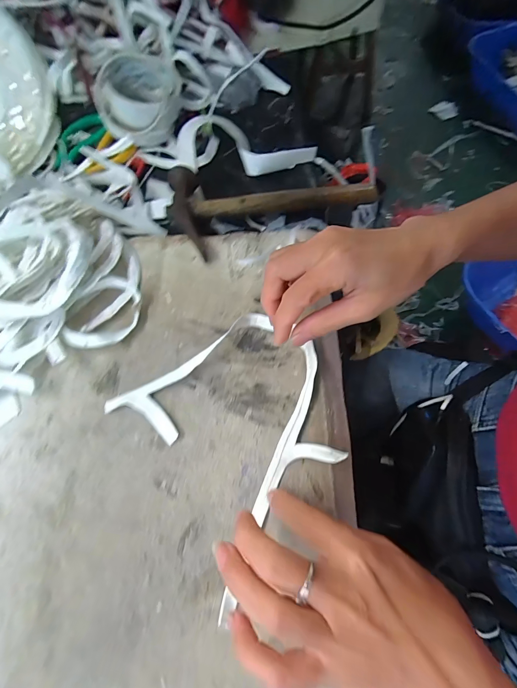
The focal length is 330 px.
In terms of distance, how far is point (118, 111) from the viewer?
41.5 cm

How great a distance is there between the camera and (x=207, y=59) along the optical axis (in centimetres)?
46.5

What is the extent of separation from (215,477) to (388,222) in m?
1.29

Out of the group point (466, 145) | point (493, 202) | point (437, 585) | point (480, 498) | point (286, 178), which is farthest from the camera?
point (466, 145)

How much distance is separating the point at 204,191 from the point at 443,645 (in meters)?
0.44

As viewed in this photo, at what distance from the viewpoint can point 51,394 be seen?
0.28 m

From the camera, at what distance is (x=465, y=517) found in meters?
0.28

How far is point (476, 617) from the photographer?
27.1 cm

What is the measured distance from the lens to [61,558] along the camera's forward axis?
22.6cm

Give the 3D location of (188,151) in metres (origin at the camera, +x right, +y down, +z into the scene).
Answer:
(-0.089, -0.244, 0.413)

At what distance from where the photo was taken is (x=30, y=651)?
20.5 cm

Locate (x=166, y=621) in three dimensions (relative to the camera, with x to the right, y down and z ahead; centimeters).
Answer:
(-5.9, 17.8, 20.9)

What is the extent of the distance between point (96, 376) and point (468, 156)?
1.68 m

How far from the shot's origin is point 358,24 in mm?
498

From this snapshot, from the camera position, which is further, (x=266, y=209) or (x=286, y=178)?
(x=286, y=178)

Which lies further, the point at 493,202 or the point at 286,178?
the point at 286,178

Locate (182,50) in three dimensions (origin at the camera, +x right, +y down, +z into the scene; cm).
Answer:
(-10.6, -40.7, 45.3)

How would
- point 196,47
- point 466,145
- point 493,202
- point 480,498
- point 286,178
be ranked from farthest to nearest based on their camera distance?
point 466,145
point 196,47
point 286,178
point 480,498
point 493,202

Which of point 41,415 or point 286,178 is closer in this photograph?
point 41,415

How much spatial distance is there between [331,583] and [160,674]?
13.2 cm

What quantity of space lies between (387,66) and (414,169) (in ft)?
2.62

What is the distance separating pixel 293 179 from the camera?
40.3 cm

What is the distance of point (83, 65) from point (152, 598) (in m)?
0.58
